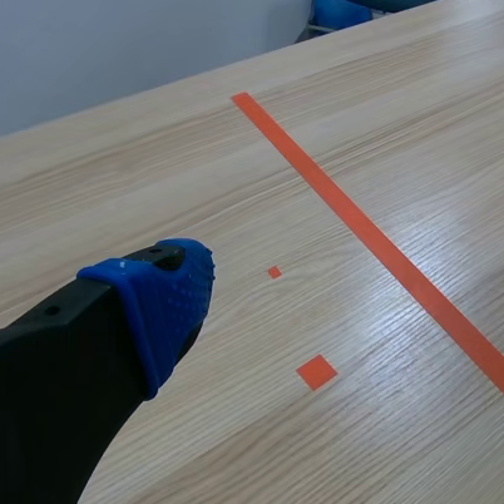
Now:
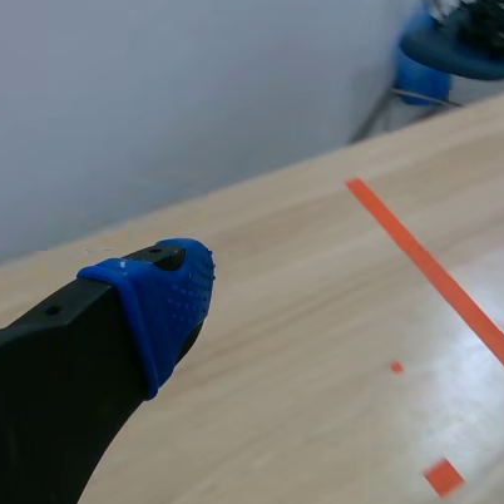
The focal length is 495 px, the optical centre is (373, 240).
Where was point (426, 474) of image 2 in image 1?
[300, 370]
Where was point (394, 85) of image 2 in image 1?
[311, 22]
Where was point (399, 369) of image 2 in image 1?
[276, 274]
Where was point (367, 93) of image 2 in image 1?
[283, 29]
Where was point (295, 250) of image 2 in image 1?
[173, 164]
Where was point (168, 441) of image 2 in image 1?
hidden
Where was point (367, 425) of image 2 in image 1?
[242, 329]
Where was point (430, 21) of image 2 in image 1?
out of view
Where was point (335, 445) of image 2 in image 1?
[207, 350]
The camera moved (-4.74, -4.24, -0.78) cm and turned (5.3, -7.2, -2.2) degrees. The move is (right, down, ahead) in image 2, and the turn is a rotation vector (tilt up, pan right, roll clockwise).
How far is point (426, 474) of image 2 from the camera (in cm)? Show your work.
Same point in image 1: (300, 370)
Lens distortion: small
Corrected for the turn = (300, 370) rotated by (-5.3, 7.2, 2.2) degrees = (356, 417)
Shift in x = 356 − 426 = -70 px
Pixels from centre = 356 − 373 = -17 px
Depth = (focal length × move right − pixels from centre × move ahead) ÷ shift = (495 × (-4.74) − (-17) × (-0.78)) ÷ (-70) = (-2346.3 − 13.26) ÷ (-70) = -2359.56 ÷ (-70) = 33.7 cm
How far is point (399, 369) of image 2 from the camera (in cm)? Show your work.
Same point in image 1: (276, 274)
Lens distortion: small
Corrected for the turn = (276, 274) rotated by (-5.3, 7.2, 2.2) degrees = (337, 317)
Shift in x = 337 − 399 = -62 px
Pixels from centre = 337 − 373 = -36 px
Depth = (focal length × move right − pixels from centre × move ahead) ÷ shift = (495 × (-4.74) − (-36) × (-0.78)) ÷ (-62) = (-2346.3 − 28.08) ÷ (-62) = -2374.38 ÷ (-62) = 38.3 cm
